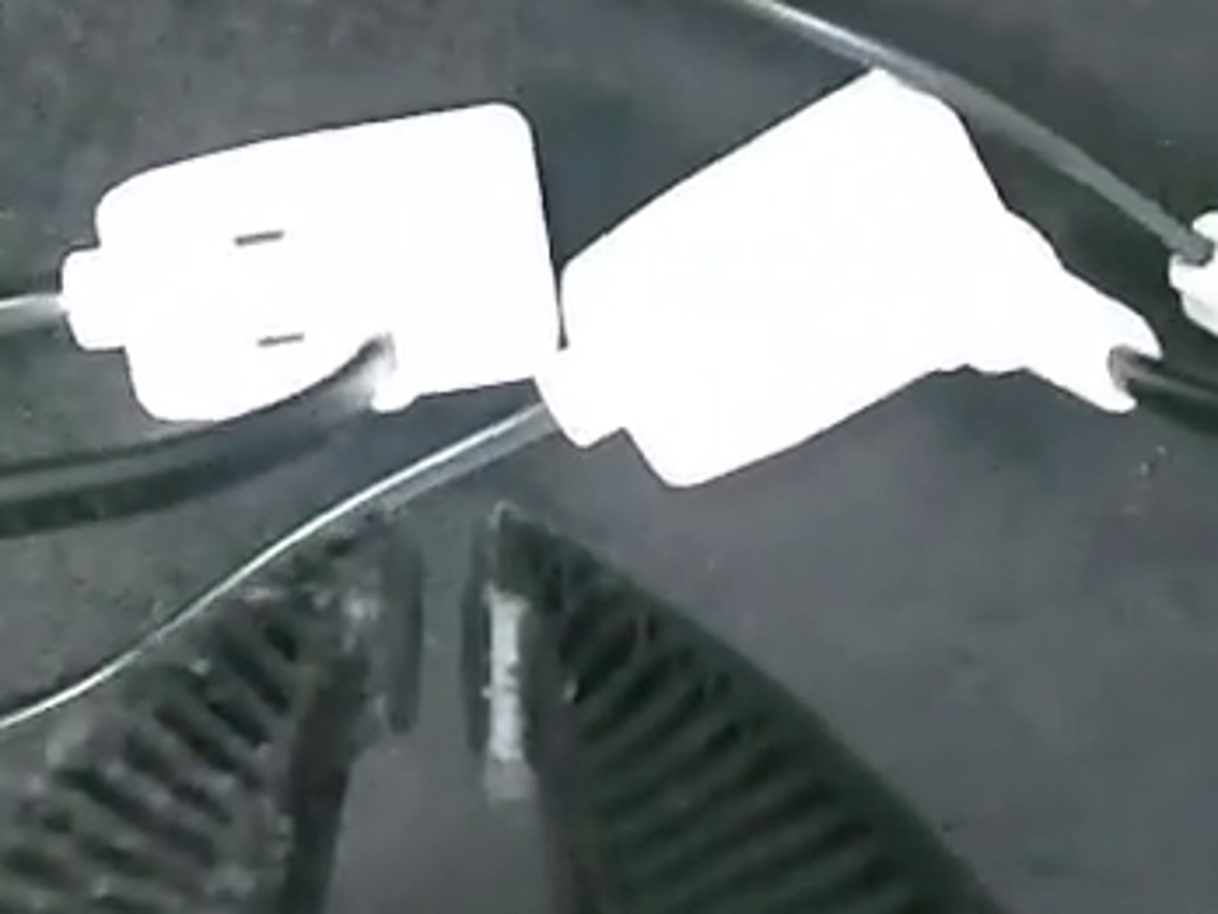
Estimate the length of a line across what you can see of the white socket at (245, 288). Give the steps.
Actual size ~ 5.6 cm
Edge pixels: (67, 317), (547, 240)
Size in the image = sqrt((547 - 67)**2 + (317 - 240)**2) = 486 px
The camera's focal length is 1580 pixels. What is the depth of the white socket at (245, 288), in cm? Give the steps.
Distance = focal length * actual size / size in the image = 1580 * 5.6 / 486 = 18.2 cm
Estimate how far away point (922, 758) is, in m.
0.22
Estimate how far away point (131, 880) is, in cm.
9.2
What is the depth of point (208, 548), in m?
0.21
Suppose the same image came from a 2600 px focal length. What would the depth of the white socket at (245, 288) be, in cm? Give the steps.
Distance = focal length * actual size / size in the image = 2600 * 5.6 / 486 = 30.0 cm
